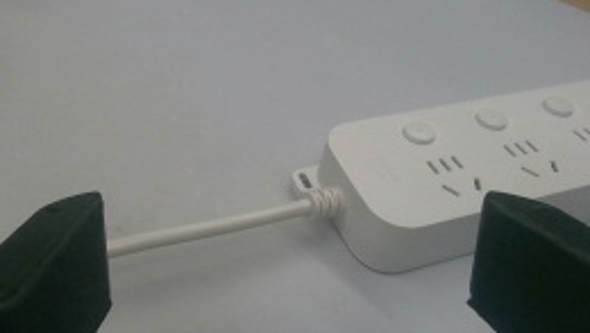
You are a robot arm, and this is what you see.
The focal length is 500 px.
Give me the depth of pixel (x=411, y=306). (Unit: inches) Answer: 8.1 inches
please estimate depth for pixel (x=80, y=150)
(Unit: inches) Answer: 9.6 inches
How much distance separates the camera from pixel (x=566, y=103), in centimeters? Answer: 27.1 centimeters
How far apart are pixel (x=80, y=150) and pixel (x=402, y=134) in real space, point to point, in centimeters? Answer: 16.0 centimeters
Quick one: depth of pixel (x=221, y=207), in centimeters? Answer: 23.1 centimeters
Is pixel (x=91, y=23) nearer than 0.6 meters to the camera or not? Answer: yes
